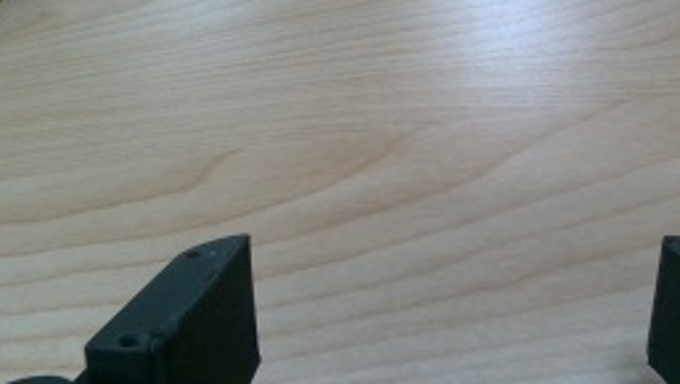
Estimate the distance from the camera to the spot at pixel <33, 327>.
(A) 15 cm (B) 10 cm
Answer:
A
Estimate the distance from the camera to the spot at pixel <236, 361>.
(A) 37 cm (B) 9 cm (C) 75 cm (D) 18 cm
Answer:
B
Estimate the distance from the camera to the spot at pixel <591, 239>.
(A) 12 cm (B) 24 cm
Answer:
A
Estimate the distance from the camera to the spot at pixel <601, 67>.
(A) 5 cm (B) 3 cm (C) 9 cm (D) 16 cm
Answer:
D
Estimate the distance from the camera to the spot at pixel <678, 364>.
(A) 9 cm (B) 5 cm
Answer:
A
